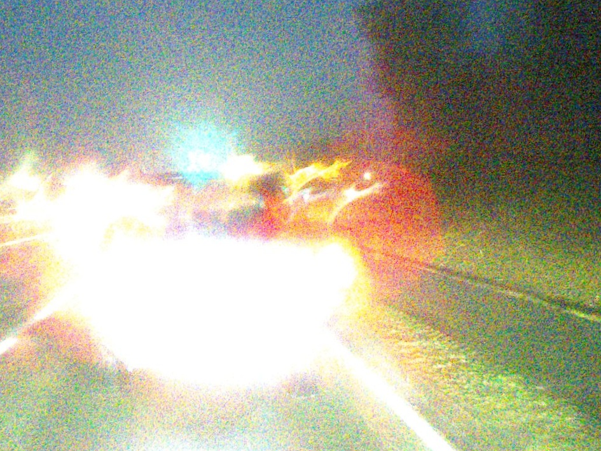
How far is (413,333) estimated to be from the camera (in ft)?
37.2

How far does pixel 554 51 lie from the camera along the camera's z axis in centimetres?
2557

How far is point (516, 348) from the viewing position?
1040cm

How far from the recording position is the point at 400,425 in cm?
741

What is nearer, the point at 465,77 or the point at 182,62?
the point at 182,62

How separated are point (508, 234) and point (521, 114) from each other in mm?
4031

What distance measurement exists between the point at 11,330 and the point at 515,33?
2060 cm

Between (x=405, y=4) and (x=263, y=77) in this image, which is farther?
(x=405, y=4)

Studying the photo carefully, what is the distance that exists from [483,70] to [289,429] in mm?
26202

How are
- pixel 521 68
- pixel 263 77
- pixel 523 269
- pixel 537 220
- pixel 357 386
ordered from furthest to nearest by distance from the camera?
pixel 521 68 → pixel 537 220 → pixel 523 269 → pixel 357 386 → pixel 263 77

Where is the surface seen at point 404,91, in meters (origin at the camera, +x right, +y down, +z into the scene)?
(3.95, -4.90, 39.72)

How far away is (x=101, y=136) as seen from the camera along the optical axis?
7.20 m

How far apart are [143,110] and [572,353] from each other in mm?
5051

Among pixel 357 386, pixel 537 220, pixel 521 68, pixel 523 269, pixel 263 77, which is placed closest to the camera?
pixel 263 77

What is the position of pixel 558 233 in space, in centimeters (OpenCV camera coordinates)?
(571, 15, 2344)

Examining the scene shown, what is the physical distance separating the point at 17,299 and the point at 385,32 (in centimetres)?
2254

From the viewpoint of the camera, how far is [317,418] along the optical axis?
7.36 metres

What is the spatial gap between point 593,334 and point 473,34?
26.3 metres

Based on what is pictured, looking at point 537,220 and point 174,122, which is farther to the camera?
point 537,220

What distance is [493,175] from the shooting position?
3077cm

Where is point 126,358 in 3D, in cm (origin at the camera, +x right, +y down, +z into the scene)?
(-122, 89, 718)

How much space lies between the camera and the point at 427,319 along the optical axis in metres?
12.6

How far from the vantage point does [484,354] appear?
31.9 feet
